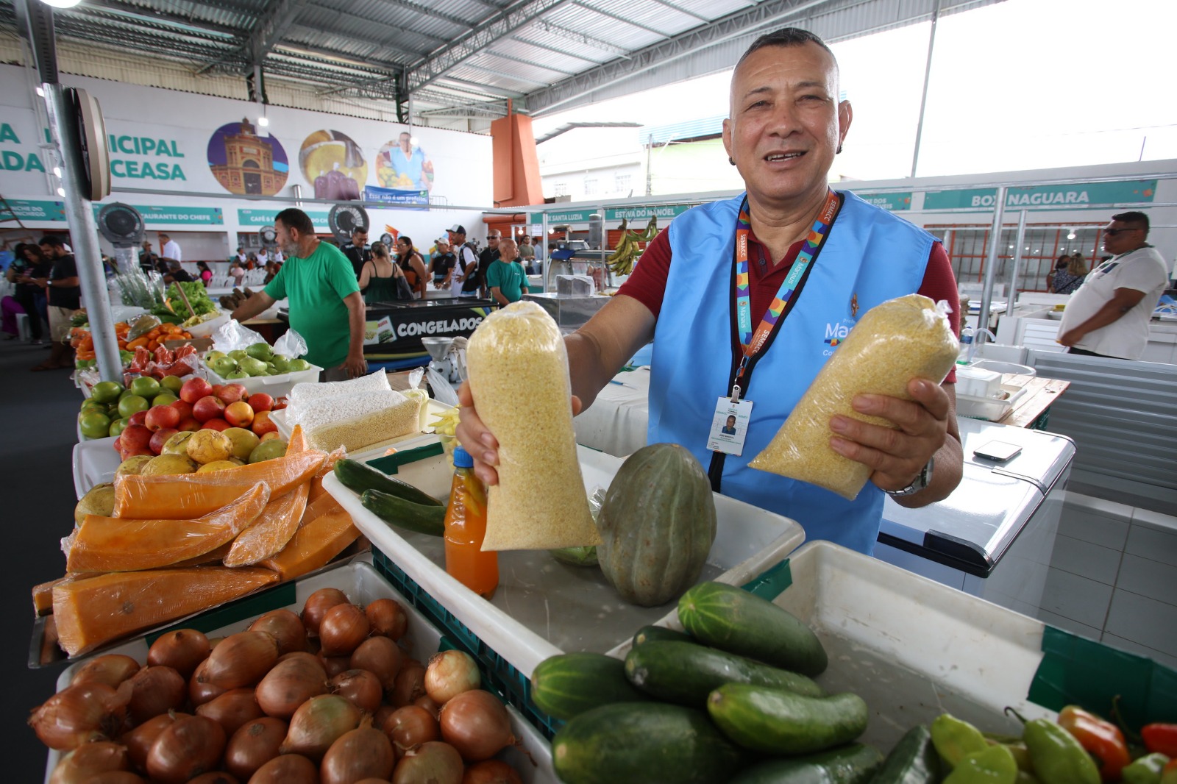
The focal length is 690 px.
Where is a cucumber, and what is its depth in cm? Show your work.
Location: (703, 671)
Opposite edges: (625, 666), (823, 690)
Size in pixels = sqrt((823 - 625)**2 + (690 - 666)**2) = 199 px
Physical size ~ 15.3 cm
Distance = focal length * physical size / size in pixels = 690 * 15.3 / 199 = 53.1 cm
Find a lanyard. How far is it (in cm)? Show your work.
Location: (784, 291)
Opposite edges: (733, 399), (831, 190)
Size in pixels = sqrt((831 - 733)**2 + (399 - 190)**2) = 231 px
Physical size ~ 34.4 cm
Distance = focal length * physical size / size in pixels = 690 * 34.4 / 231 = 102.8 cm
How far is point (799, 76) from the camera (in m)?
0.926
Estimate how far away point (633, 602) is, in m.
0.749
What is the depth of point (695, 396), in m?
1.079
